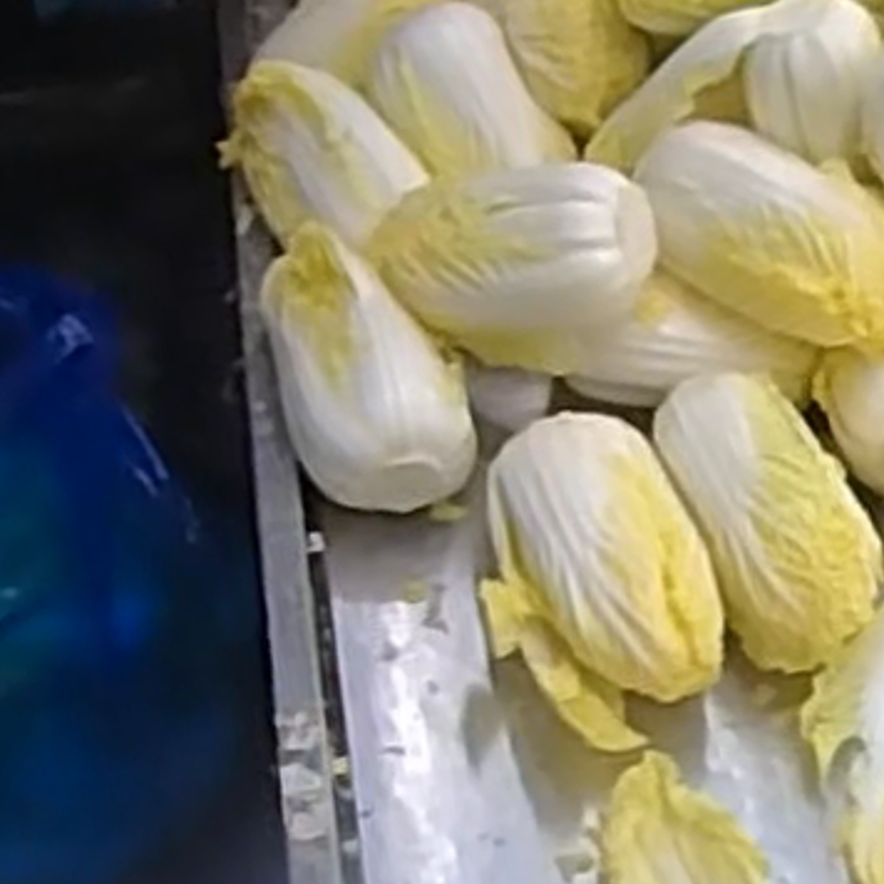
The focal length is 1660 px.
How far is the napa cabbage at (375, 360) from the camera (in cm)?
76.1
